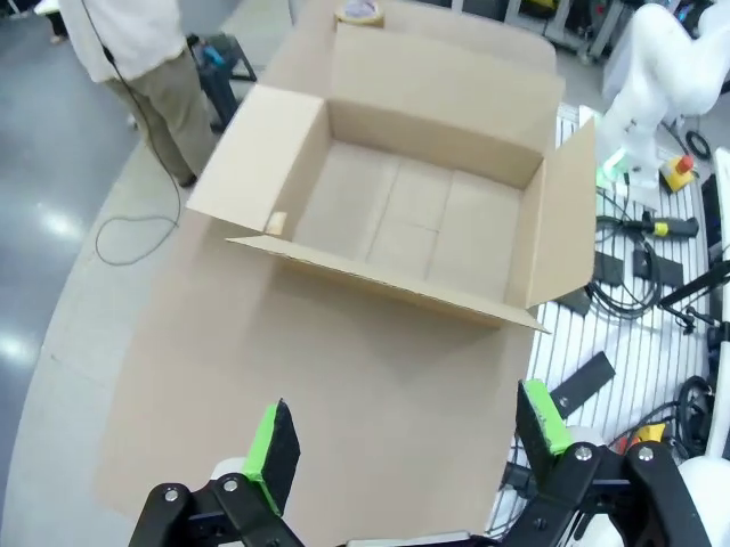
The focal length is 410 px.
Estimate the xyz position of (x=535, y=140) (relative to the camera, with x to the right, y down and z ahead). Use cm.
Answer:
(25.9, -20.9, 56.4)

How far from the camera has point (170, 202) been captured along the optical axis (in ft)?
5.48

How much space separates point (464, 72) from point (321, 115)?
227 mm

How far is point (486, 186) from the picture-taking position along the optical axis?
2.192 feet

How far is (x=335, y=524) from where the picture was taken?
0.50m

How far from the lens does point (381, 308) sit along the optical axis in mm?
602

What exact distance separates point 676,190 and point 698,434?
594mm

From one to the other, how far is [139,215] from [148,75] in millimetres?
838

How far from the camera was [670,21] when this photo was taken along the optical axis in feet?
1.62

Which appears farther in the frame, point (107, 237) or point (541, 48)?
point (107, 237)

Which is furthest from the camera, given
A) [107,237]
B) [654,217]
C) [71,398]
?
[107,237]

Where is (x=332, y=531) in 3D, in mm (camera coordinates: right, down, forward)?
(-43, 349, 497)

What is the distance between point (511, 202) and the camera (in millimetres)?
659

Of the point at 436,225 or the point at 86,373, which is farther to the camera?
the point at 86,373

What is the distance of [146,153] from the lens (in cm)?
176.2

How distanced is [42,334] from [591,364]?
6.688ft

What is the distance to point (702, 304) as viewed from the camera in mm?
745

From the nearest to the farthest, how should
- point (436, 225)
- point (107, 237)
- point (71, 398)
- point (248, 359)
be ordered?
point (248, 359) → point (436, 225) → point (71, 398) → point (107, 237)

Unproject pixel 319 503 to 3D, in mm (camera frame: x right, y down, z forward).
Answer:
(-61, 309, 511)

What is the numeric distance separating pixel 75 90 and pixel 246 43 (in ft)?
3.81

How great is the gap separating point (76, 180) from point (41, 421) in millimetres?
1192

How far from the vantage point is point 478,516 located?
501 mm

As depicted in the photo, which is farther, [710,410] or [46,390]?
[46,390]
